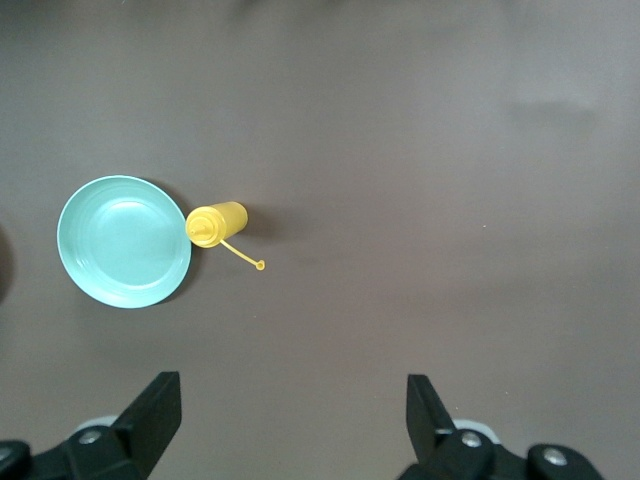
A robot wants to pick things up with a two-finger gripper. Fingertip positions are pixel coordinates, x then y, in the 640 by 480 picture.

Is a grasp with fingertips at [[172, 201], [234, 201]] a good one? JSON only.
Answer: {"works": false, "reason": "slips"}

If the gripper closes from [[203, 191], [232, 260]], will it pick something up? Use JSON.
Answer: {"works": true}

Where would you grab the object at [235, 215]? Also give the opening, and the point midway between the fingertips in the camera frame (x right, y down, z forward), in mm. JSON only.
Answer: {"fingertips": [[203, 188], [218, 261]], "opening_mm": 90, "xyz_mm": [-133, -20, 462]}

